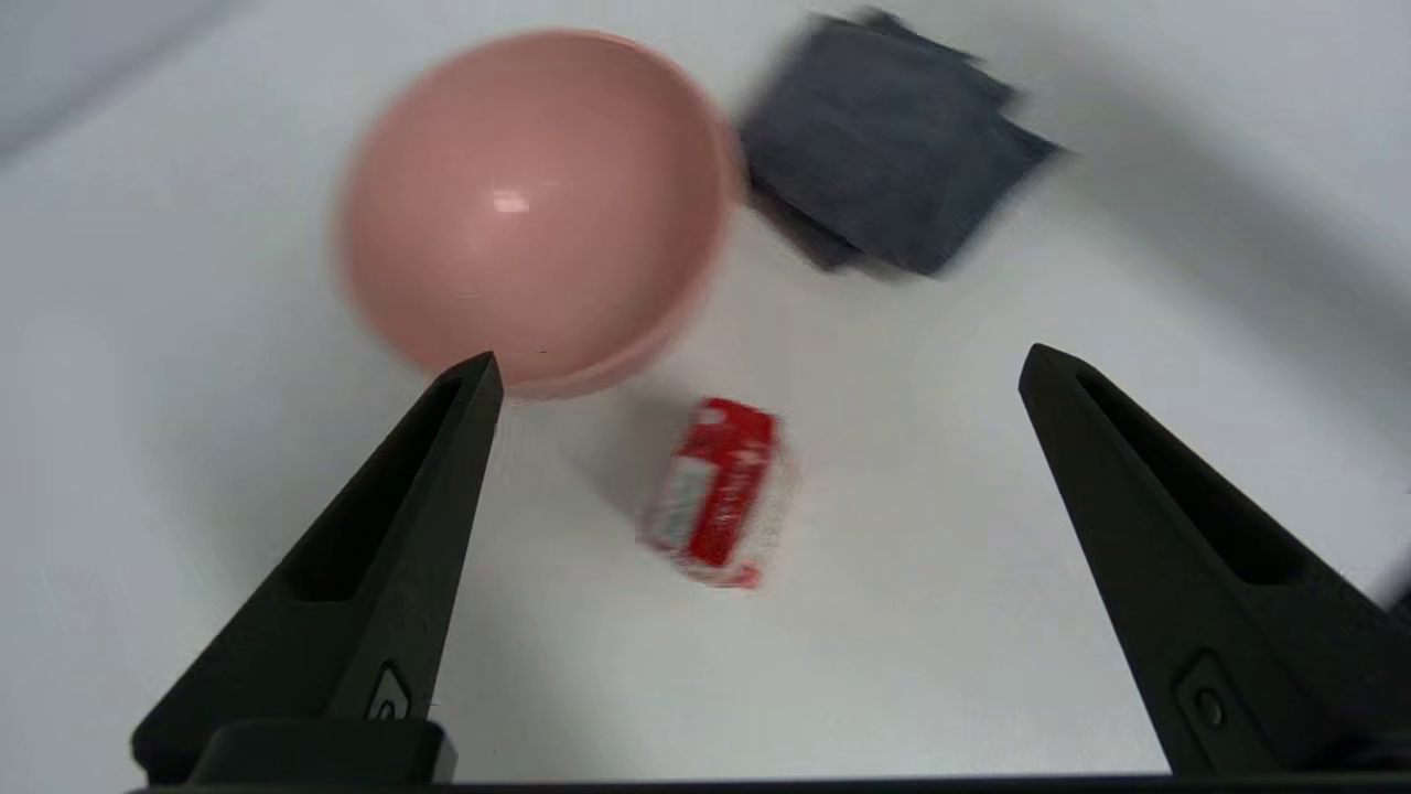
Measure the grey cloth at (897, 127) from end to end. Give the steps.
Real span ≈ 10.6 cm
Edges: (791, 237), (967, 55)
Apparent span = √((967 - 791)² + (237 - 55)²) = 253 px
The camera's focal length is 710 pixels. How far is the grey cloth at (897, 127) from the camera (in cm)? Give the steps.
Depth = focal length × real span / apparent span = 710 × 10.6 / 253 = 29.7 cm
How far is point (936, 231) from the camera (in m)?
0.281
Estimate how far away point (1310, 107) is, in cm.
31.4
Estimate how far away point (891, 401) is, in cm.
29.8
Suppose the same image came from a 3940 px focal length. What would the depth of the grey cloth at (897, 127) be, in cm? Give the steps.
Depth = focal length × real span / apparent span = 3940 × 10.6 / 253 = 165.1 cm
